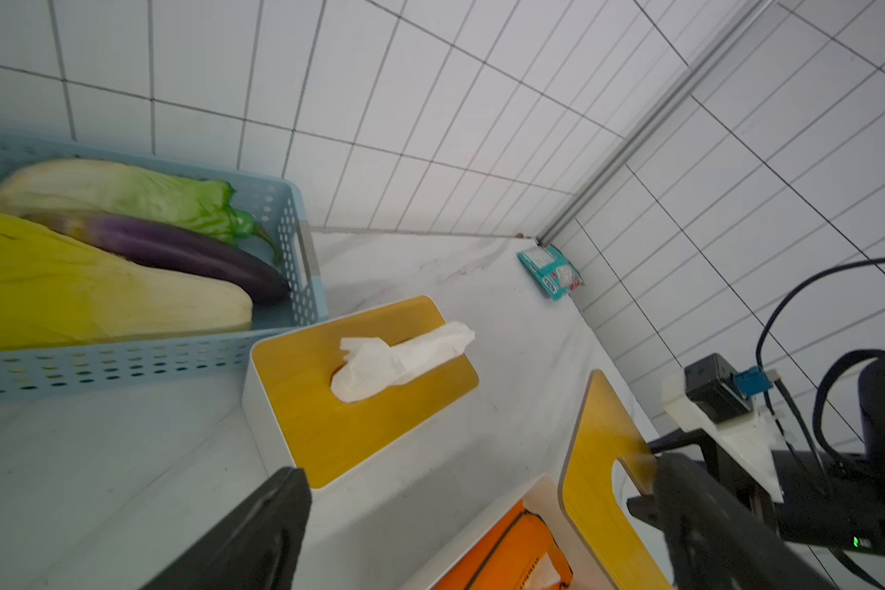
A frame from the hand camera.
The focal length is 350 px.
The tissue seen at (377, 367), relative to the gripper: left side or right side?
Left for the tissue seen at (377, 367).

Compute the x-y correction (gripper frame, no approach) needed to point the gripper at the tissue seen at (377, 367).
The gripper should go 7.1 centimeters left and 10.7 centimeters down.

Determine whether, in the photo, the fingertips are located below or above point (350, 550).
In the photo, the fingertips are above point (350, 550).

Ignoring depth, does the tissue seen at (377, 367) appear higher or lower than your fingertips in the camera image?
The tissue seen at (377, 367) is higher in the camera image.

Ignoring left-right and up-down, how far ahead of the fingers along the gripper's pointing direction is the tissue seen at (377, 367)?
I'd say 17.1 centimeters.

